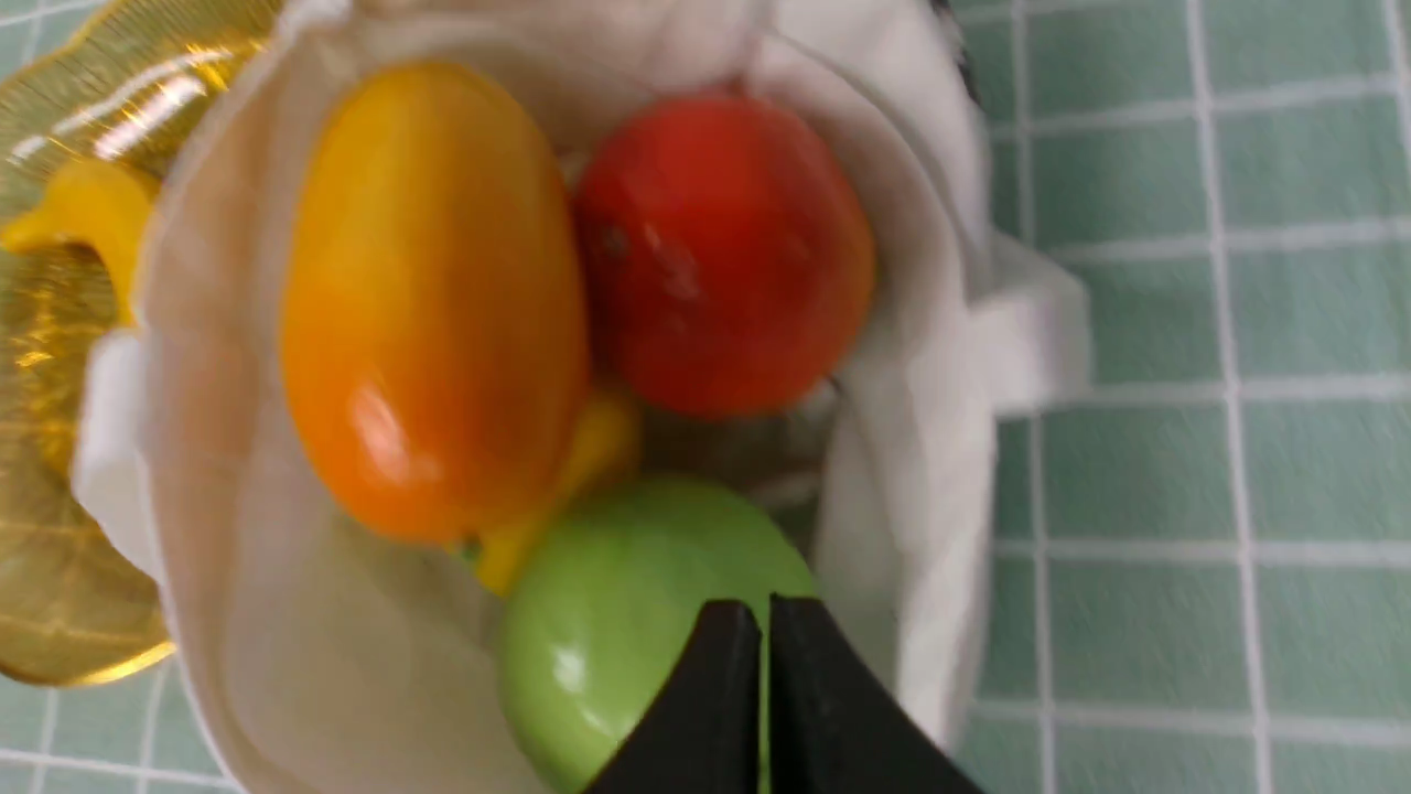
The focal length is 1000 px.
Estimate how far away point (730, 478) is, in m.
0.287
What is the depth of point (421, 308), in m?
0.184
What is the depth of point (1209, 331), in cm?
26.6
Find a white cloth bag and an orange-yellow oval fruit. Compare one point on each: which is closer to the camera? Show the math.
White cloth bag: at (331, 621), depth ≈ 22.9 cm
Orange-yellow oval fruit: at (433, 345), depth ≈ 18.2 cm
Depths: 18.2 < 22.9
Answer: orange-yellow oval fruit
